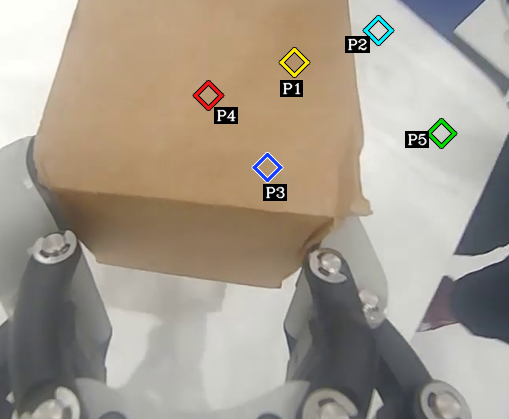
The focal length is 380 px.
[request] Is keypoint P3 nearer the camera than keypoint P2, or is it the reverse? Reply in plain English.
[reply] In this photo, of keypoint P3 and keypoint P2, the one closer to the camera is keypoint P3.
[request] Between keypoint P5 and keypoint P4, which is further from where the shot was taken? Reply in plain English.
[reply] Ranking keypoint P4 and keypoint P5 by depth, the farther comes out as keypoint P5.
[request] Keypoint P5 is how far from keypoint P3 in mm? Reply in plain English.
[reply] Straight-line distance, keypoint P3 to keypoint P5: 317 mm.
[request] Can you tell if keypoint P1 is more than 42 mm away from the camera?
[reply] Yes
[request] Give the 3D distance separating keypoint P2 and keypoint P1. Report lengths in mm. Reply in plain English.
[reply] The vector from keypoint P2 to keypoint P1 has a length of 345 mm.
